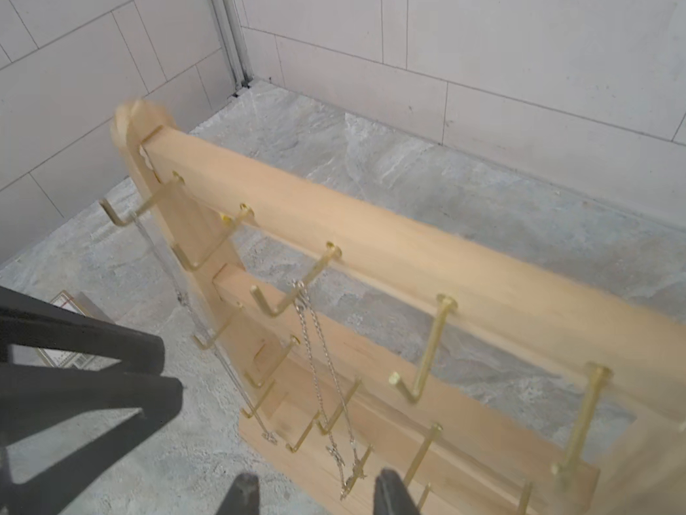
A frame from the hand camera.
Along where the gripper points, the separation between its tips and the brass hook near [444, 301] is 43 mm.
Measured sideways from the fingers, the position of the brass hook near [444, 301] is 37 mm to the right.
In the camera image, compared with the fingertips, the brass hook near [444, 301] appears higher.
